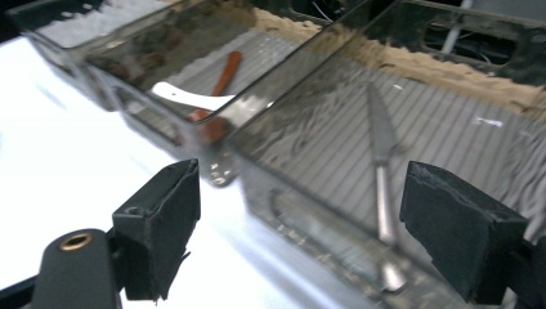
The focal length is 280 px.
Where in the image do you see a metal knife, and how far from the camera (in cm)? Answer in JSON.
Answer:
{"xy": [381, 146], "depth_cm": 25.3}

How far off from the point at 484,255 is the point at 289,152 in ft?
0.62

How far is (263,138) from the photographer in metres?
0.20

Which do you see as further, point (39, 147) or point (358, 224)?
point (39, 147)

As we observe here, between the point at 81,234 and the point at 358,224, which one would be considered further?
the point at 358,224

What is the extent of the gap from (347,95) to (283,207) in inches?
6.78

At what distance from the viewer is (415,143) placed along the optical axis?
255mm

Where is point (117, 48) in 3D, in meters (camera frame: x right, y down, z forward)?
(-0.156, -0.107, 0.279)

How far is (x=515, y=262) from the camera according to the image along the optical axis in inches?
2.39

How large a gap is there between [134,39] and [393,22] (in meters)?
0.28

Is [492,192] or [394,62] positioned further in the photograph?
[394,62]

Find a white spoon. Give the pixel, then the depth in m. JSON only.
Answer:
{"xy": [187, 97], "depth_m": 0.293}

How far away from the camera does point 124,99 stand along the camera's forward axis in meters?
0.25

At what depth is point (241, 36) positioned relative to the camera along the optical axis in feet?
1.28

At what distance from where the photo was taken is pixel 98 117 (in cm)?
31.0

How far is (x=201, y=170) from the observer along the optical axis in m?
0.23

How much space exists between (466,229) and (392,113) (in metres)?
0.23

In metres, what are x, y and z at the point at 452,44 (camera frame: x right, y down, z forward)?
(0.186, -0.114, 0.287)

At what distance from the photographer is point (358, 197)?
22.1 cm
